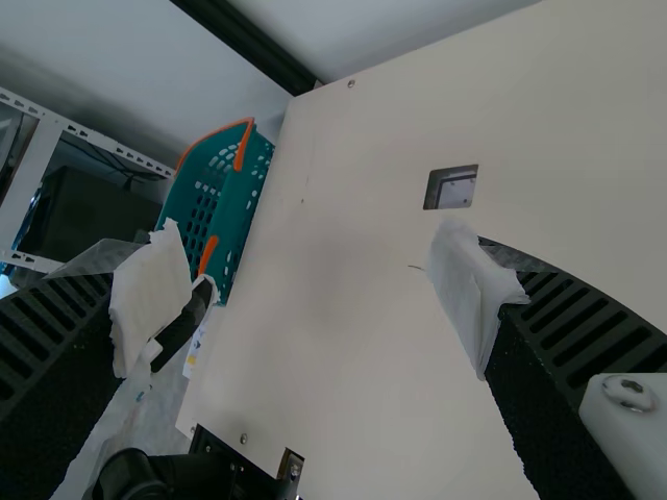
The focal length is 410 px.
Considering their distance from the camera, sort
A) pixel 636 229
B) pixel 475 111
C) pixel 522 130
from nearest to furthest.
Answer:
pixel 636 229 < pixel 522 130 < pixel 475 111

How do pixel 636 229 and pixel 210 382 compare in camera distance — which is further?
pixel 210 382

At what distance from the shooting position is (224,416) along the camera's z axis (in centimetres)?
61.1

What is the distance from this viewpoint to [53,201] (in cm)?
106.4

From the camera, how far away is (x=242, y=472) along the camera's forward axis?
54.2 centimetres

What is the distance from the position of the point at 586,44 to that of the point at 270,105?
0.627 m

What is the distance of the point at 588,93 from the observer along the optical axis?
15.06 inches

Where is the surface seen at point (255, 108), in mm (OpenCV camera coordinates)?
(-175, -313, 911)

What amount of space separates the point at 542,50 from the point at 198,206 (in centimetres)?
72.3

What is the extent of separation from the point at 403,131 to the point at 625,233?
0.293 m

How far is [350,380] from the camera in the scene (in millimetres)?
471

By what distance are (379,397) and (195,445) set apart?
36.7 centimetres

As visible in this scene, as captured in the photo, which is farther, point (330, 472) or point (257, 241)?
point (257, 241)

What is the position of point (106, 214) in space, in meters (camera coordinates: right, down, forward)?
(-0.645, -0.100, 1.152)

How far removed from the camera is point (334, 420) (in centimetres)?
46.9

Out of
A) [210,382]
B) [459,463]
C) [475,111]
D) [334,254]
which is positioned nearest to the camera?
[459,463]

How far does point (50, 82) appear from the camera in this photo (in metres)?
1.019

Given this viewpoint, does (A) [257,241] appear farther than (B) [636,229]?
Yes

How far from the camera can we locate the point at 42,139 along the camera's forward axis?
3.416ft

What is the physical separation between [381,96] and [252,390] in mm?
463

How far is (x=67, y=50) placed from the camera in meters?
0.865

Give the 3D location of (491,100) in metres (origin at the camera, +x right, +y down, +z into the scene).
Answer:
(0.177, -0.167, 0.457)

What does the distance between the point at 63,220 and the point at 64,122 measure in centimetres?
25.8
